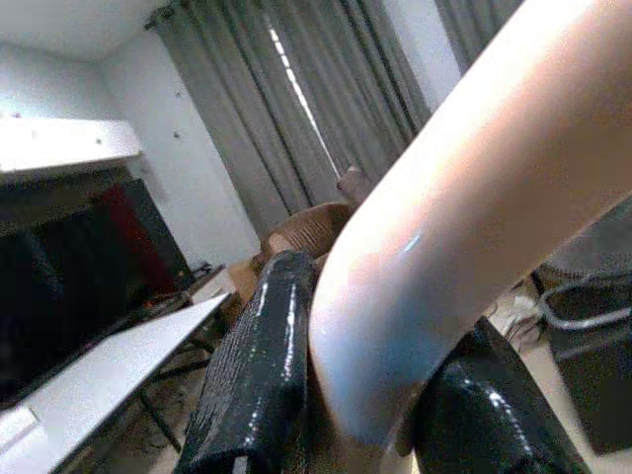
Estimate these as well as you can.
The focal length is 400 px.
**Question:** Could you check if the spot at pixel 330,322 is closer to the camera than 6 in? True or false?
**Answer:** true

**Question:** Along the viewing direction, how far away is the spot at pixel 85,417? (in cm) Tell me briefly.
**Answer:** In camera coordinates, the spot at pixel 85,417 has a depth of 91.3 cm.

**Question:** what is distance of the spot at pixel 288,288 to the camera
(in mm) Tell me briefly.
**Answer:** Relative to the camera, the spot at pixel 288,288 sits at a depth of 70 mm.

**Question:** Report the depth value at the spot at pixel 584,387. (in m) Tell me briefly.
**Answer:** In this image, the depth of the spot at pixel 584,387 is roughly 0.889 m.

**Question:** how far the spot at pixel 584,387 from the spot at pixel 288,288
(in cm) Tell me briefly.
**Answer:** Straight-line distance, the spot at pixel 584,387 to the spot at pixel 288,288: 107.4 cm.

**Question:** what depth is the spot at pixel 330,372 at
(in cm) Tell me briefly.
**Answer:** The z-distance from the camera to the spot at pixel 330,372 is 6.1 cm.

